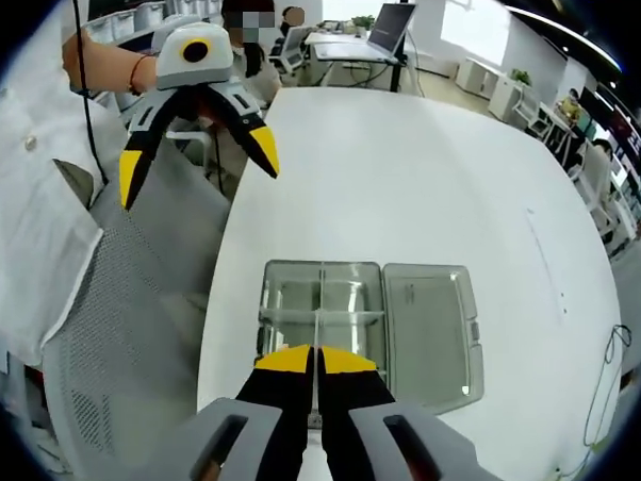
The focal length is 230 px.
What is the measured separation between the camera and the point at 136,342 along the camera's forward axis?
0.160 meters

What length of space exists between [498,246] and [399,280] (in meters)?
0.221

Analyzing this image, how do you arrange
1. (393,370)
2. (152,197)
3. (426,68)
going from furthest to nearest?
(426,68) → (152,197) → (393,370)

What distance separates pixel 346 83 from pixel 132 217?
2.620 meters

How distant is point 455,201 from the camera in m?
0.337

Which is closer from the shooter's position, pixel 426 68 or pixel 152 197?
pixel 152 197

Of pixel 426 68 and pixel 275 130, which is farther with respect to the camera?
pixel 426 68

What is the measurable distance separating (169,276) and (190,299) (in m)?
0.040

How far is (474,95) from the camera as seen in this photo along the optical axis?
3030mm

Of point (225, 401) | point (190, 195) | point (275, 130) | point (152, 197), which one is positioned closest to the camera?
point (225, 401)

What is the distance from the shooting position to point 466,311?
0.211 meters

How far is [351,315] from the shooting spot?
20.9 cm

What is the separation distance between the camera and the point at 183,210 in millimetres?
255

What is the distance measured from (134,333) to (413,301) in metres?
0.303

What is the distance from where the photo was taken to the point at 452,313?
0.213 metres

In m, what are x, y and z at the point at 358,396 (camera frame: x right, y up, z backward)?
(0.013, -0.053, -0.063)

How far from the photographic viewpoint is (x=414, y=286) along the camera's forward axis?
229mm

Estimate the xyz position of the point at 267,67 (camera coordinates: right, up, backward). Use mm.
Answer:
(-214, 726, -720)

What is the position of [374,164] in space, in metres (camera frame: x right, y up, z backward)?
(0.096, 0.136, -0.379)

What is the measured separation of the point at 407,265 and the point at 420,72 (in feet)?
16.600

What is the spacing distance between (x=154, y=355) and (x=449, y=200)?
0.477 m

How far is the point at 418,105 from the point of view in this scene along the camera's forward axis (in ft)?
1.816

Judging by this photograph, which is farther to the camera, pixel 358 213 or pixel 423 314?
pixel 358 213
